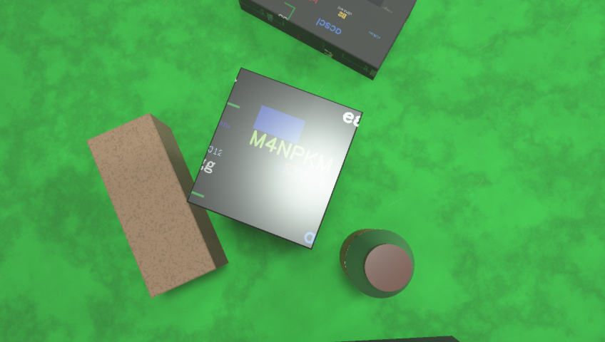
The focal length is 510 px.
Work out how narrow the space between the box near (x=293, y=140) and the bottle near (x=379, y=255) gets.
2.7 centimetres
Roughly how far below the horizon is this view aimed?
84 deg
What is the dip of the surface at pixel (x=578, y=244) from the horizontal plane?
0 deg
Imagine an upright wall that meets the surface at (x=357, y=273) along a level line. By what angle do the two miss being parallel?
26 deg
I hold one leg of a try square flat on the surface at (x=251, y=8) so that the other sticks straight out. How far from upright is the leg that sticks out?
90 deg
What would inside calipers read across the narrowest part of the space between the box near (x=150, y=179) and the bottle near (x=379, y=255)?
9.6 centimetres
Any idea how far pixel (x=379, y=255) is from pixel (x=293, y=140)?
10.1 centimetres
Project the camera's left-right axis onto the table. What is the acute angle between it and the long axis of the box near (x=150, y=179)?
66 deg
